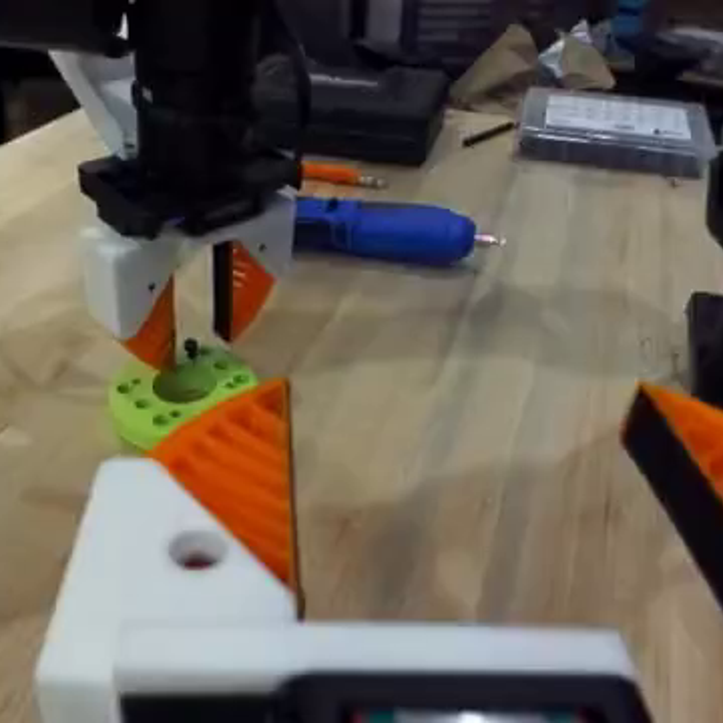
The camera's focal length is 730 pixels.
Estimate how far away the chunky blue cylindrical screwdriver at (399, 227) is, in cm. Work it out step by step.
Actual size ≈ 4.6 cm
Edge pixels: (396, 262), (402, 204)
Apparent size = √((402 − 396)² + (262 − 204)²) = 58 px
Distance = focal length × actual size ÷ apparent size = 730 × 4.6 ÷ 58 = 57.9 cm
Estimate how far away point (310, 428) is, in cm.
43.8
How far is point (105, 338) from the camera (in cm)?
51.3
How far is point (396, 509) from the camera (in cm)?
38.9
